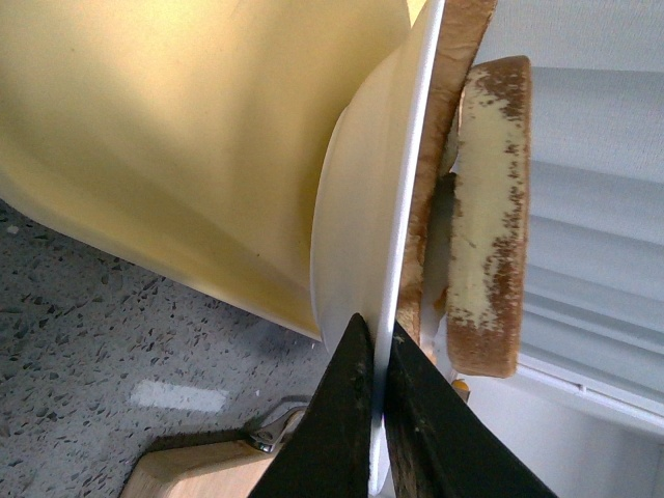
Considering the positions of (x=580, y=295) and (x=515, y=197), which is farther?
(x=580, y=295)

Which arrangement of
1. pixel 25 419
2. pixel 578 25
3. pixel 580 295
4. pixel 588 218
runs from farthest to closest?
pixel 580 295 → pixel 588 218 → pixel 578 25 → pixel 25 419

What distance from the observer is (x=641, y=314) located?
1.903 ft

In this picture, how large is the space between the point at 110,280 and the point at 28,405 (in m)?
0.032

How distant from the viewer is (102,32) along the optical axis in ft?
0.231

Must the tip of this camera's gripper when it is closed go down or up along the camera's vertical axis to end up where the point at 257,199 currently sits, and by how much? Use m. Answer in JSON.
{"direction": "up", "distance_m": 0.039}

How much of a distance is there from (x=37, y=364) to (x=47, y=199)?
4.4cm

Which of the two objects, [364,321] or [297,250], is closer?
[364,321]

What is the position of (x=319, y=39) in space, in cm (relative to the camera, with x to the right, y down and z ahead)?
(-0.4, -7.4, 14.1)

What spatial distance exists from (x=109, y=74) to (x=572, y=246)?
530 millimetres

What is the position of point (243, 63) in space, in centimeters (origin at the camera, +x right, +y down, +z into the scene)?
(-2.4, -5.3, 11.4)

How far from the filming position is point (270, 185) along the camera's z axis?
13.5cm

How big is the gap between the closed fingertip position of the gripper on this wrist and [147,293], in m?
0.059

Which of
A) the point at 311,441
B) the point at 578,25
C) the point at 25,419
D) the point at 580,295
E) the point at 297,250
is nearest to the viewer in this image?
the point at 311,441

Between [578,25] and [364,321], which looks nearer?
[364,321]

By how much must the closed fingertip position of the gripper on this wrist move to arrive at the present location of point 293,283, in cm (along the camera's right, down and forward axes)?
(-2.4, -1.0, 6.2)

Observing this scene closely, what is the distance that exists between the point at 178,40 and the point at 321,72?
0.064 meters

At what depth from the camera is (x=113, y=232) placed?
0.264 feet

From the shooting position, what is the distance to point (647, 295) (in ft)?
1.709

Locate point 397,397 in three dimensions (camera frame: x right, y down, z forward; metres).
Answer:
(0.013, 0.027, 0.079)

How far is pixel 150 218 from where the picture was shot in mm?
94

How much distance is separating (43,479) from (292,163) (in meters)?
0.111

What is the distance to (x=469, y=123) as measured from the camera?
106 millimetres

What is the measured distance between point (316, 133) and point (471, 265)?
81mm

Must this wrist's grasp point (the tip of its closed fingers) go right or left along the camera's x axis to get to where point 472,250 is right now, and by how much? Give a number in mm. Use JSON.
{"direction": "right", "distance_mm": 25}

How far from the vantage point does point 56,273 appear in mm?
85

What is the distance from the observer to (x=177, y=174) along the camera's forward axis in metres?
0.098
